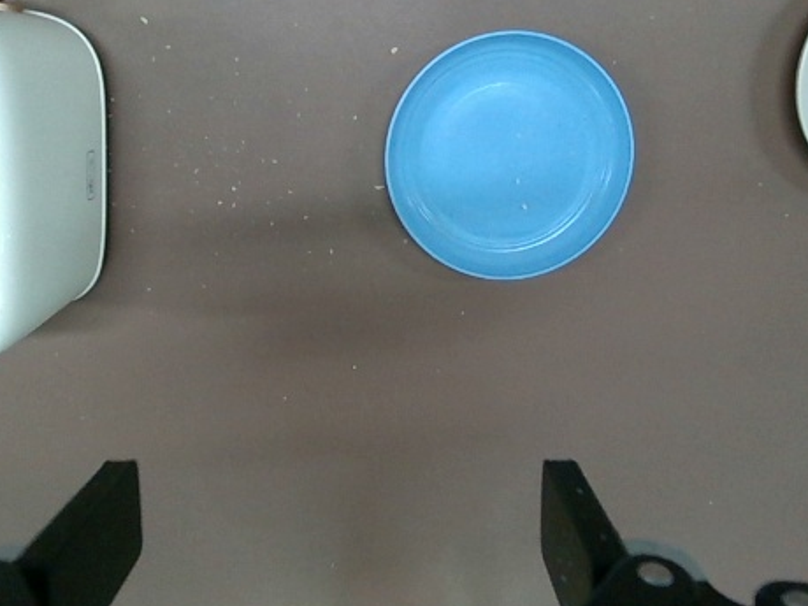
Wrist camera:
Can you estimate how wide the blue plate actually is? 7.9 inches.
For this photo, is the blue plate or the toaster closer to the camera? The toaster.
